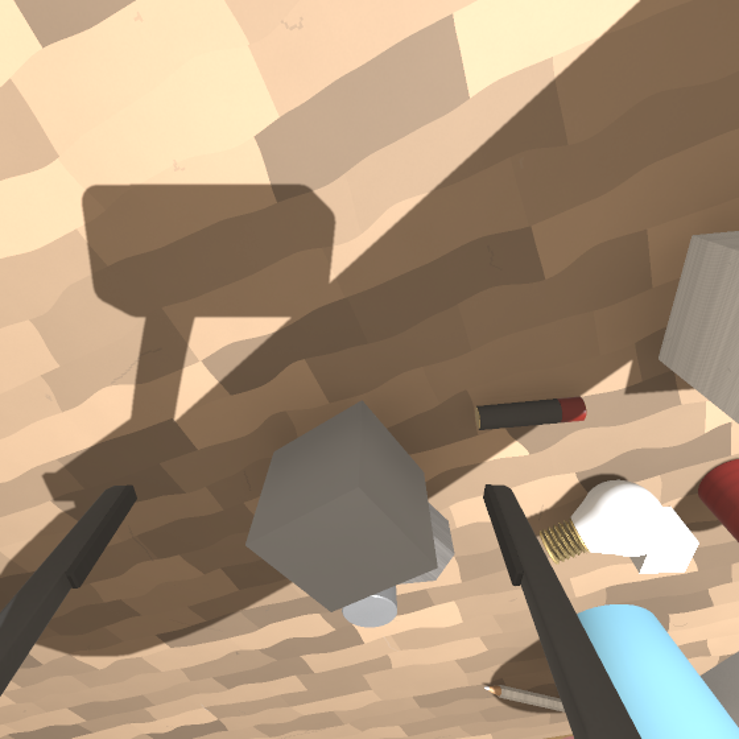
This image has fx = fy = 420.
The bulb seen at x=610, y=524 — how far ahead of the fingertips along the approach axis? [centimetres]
The approach depth from the fingertips to the bulb seen at x=610, y=524 is about 5.1 cm.
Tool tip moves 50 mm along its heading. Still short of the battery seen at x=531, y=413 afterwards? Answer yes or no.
Yes.
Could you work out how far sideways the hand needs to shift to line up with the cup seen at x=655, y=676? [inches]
The lateral shift required before the jaws line up with the cup seen at x=655, y=676 is 6.5 in to the right.
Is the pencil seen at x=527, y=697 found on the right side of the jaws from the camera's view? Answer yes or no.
Yes.
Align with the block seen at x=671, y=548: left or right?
To line up with the block seen at x=671, y=548, the gripper must shift right.
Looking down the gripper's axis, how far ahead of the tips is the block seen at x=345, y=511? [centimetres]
The along-axis distance from the fingertips to the block seen at x=345, y=511 works out to 2.7 cm.
